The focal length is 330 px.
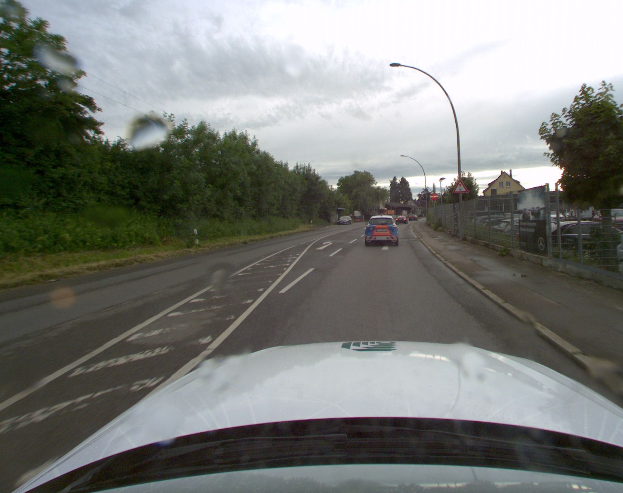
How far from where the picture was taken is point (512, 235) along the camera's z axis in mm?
9998

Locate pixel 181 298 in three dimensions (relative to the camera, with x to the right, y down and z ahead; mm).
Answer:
(-2392, 940, 6886)

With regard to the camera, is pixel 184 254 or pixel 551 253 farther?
pixel 184 254

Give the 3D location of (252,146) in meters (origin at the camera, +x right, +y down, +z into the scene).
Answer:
(-5.69, -9.99, 33.93)

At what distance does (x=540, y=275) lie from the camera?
682cm

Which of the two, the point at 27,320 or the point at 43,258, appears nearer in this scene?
the point at 27,320

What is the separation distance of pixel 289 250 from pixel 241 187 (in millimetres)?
14689

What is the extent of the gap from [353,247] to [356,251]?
2.04 m

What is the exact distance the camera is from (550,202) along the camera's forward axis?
755 cm

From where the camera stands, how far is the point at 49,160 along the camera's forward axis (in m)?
13.7

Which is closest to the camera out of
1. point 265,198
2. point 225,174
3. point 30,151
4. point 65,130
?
point 30,151

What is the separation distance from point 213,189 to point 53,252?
11.3 metres

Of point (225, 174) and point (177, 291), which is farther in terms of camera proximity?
point (225, 174)

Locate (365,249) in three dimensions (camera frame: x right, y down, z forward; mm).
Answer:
(2489, 142, 14739)

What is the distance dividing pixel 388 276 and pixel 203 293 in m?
4.17

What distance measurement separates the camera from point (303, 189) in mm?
46292

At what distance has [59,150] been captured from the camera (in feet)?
46.5

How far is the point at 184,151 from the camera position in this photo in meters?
19.4

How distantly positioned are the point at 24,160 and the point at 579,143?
18.2m

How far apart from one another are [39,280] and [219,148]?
604 inches

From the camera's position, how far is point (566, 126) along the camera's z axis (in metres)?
9.02

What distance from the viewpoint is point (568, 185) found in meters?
8.98

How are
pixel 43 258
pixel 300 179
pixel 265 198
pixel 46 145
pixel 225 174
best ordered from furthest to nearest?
pixel 300 179 > pixel 265 198 > pixel 225 174 > pixel 46 145 > pixel 43 258
